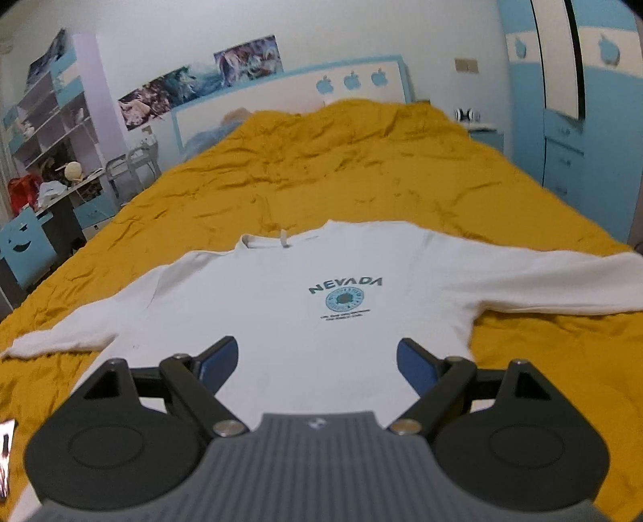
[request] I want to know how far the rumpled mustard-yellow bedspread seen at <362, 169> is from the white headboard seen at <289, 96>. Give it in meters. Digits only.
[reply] 1.22
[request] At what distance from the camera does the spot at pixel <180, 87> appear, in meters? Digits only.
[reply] 1.74
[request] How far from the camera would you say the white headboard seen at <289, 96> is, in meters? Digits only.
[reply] 1.73
